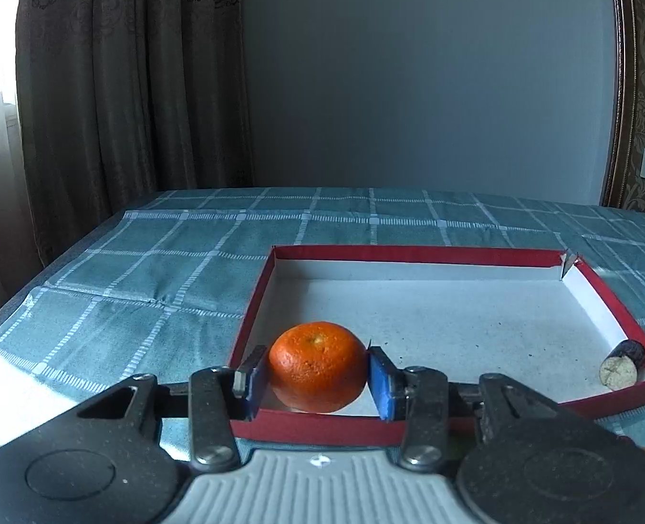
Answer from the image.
depth reading for the point at <75, 282> - 0.343 meters
the point at <407, 120> range from camera - 1.072 meters
the point at <101, 446> depth value - 0.055 meters
depth to the point at <238, 78> - 1.133 meters
deeper of the point at <297, 56> and the point at <599, 135> - the point at <297, 56>
